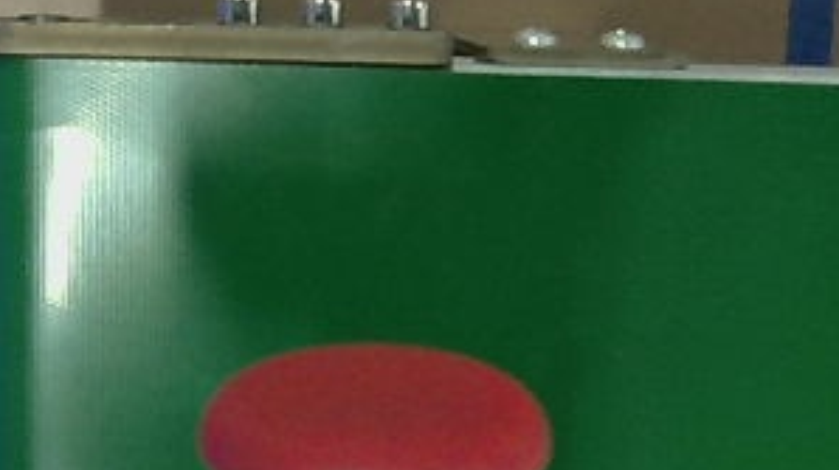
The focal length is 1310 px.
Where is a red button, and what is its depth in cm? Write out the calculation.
Position in the image: (370, 443)
Endpoints: (201, 444), (550, 444)
Apparent span = 550 - 201 = 349 px
Real span: about 4.1 cm
Distance from the camera = focal length * real span / apparent span = 1310 * 4.1 / 349 = 15.4 cm
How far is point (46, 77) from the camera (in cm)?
21.5
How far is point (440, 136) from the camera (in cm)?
21.7
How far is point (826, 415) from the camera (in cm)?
22.5
